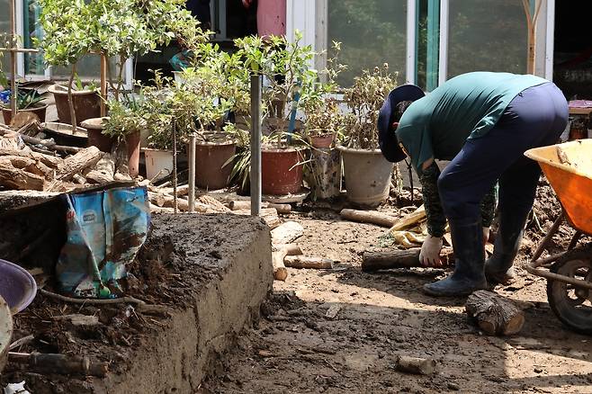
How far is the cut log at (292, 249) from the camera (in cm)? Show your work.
Edge pixels: (285, 248), (301, 249)
Real size: about 12.1 cm
Size in pixels = sqrt((301 - 285)^2 + (249 - 248)^2) = 16 px
Focal length: about 930 px
Depth = focal length * real size / size in pixels = 930 * 12.1 / 16 = 703.3 cm
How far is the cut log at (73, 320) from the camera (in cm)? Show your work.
Edge pixels: (53, 319), (98, 319)
Real size: about 18.7 cm
Size in pixels = 98 - 53 = 45 px
Depth = focal length * real size / size in pixels = 930 * 18.7 / 45 = 386.5 cm
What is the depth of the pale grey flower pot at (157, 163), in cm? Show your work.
Edge pixels: (153, 148), (153, 181)
Real size: about 33.0 cm
Size in pixels = 181 - 148 = 33 px
Depth = focal length * real size / size in pixels = 930 * 33.0 / 33 = 930.0 cm
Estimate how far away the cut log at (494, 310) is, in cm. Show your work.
Edge pixels: (465, 301), (522, 327)
Real size: about 36.7 cm
Size in pixels = sqrt((522 - 465)^2 + (327 - 301)^2) = 63 px
Depth = focal length * real size / size in pixels = 930 * 36.7 / 63 = 541.8 cm
